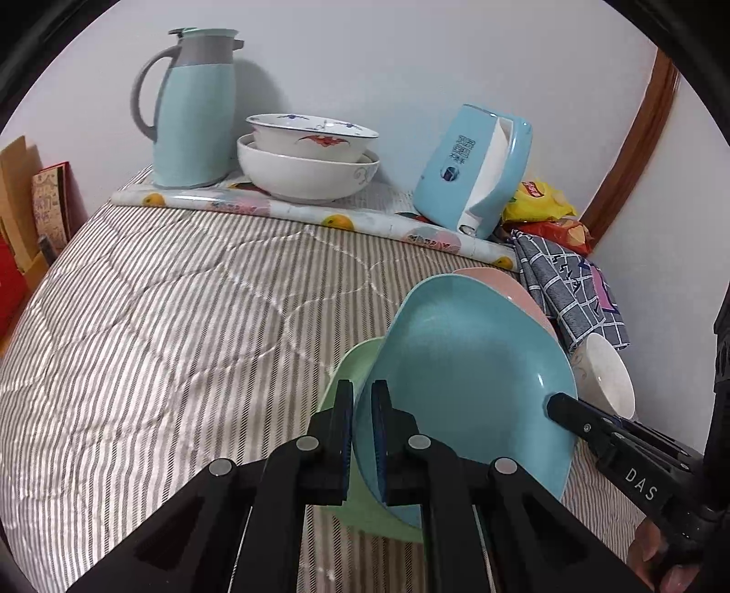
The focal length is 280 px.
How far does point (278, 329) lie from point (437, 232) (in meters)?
0.235

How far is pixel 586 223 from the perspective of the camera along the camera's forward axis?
513 millimetres

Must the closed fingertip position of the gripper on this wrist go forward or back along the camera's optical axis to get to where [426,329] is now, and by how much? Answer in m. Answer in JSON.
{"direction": "forward", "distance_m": 0.028}

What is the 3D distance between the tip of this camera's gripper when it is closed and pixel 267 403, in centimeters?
8.7

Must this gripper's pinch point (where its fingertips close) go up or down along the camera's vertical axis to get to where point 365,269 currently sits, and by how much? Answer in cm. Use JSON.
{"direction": "up", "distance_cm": 8.6}

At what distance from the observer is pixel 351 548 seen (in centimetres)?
13.3

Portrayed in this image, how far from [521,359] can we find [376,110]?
431 millimetres

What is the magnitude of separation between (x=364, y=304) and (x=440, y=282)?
0.388 feet

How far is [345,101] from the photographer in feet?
1.165

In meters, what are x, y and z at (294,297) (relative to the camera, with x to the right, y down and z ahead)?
(-0.060, -0.018, 0.249)

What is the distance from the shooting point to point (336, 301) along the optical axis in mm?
259

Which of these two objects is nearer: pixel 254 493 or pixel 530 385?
pixel 254 493

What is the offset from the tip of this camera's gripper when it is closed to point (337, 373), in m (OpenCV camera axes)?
(-0.015, 0.002, 0.051)

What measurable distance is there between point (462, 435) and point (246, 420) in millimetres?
139

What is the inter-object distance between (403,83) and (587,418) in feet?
1.617

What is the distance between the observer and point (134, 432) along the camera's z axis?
135mm

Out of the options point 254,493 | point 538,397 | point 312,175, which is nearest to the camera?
point 254,493

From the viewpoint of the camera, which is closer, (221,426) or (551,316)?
(221,426)

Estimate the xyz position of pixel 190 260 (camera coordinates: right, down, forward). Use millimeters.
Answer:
(-172, -57, 241)

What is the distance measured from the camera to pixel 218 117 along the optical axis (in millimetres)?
264

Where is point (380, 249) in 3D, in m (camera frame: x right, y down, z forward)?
(0.023, -0.081, 0.328)

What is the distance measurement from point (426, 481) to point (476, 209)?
356 millimetres

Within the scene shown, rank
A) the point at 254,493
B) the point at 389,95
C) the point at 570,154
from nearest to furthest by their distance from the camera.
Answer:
the point at 254,493, the point at 389,95, the point at 570,154

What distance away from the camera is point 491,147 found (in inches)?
11.38

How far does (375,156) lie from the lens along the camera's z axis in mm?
348

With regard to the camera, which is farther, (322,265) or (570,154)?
(570,154)

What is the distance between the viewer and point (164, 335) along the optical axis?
0.188 m
